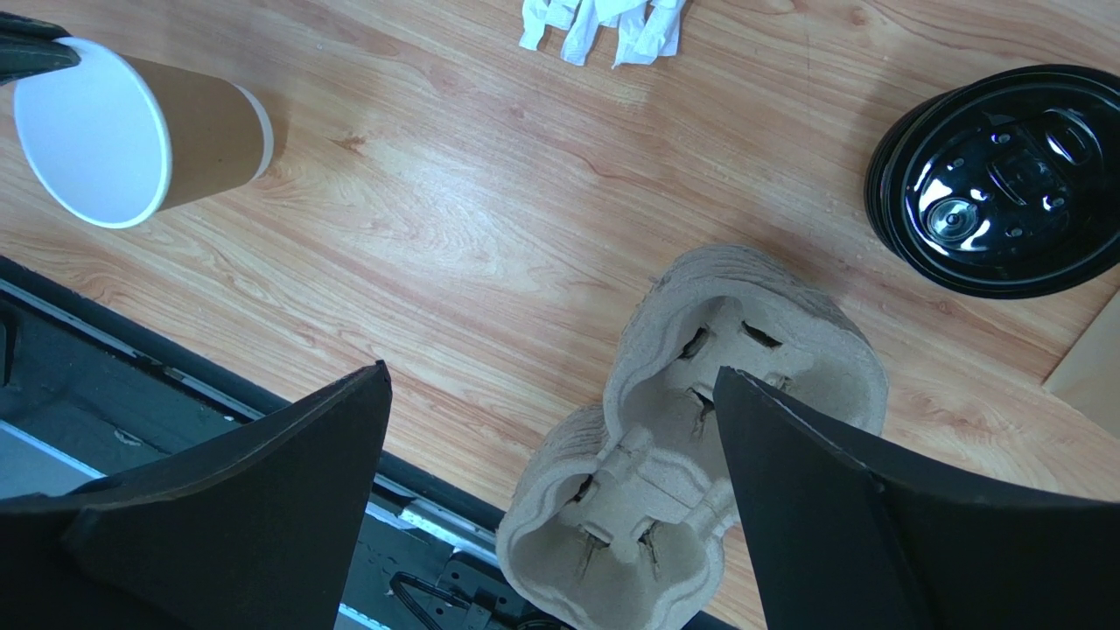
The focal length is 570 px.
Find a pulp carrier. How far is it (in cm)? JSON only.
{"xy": [696, 447], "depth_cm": 26.6}
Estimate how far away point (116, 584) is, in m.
0.059
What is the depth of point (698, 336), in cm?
28.4
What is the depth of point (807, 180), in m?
0.306
